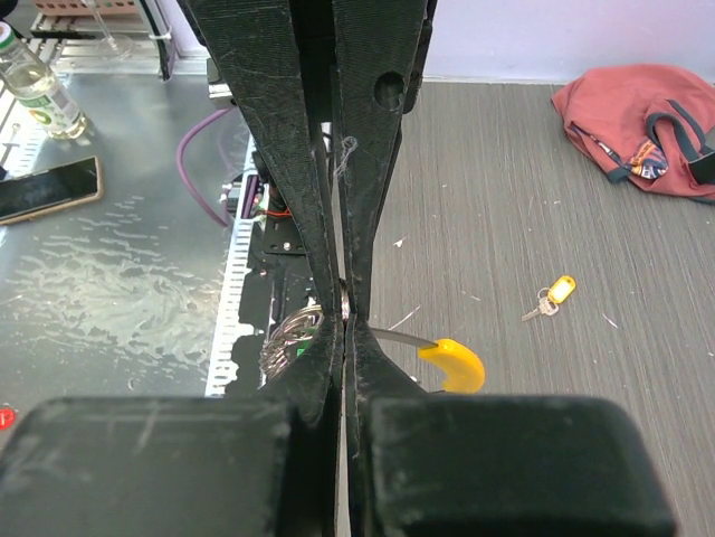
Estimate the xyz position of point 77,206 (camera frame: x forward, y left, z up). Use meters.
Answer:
(0.648, 0.408, 0.100)

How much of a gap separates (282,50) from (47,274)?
648mm

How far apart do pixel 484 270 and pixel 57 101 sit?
66.6 centimetres

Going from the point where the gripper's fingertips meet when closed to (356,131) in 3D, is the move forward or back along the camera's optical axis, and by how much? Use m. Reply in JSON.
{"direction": "back", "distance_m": 0.036}

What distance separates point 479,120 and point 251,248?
0.419m

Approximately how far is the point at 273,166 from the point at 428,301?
0.478 metres

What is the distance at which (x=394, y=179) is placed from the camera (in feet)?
2.167

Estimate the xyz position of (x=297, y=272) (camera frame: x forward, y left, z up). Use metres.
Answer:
(0.596, 0.073, 0.001)

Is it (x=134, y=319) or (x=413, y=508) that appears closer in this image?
(x=413, y=508)

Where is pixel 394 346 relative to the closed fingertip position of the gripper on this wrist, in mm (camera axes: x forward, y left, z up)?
(402, -57, -73)

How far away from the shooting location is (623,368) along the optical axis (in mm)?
535

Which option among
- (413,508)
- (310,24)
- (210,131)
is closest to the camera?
(413,508)

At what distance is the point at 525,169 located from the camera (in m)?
0.665

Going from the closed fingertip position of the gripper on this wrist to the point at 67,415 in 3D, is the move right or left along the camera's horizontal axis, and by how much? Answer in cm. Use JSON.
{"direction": "left", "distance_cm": 2.0}

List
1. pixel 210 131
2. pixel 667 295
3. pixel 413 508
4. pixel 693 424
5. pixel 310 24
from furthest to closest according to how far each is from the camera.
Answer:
pixel 210 131 → pixel 667 295 → pixel 693 424 → pixel 310 24 → pixel 413 508

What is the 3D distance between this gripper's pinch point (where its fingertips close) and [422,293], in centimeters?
44.3

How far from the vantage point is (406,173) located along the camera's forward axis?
664mm

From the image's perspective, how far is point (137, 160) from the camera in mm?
683

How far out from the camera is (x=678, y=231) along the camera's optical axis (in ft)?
2.018

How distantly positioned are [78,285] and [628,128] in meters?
0.820

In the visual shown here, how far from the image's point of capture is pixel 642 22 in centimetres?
69.6

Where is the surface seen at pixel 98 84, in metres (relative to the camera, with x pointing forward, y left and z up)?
(0.756, 0.440, 0.329)

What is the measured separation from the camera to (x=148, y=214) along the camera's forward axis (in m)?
0.640

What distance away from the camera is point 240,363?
54.5cm

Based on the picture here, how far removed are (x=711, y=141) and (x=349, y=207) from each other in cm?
80.8

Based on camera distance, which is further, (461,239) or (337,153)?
(461,239)
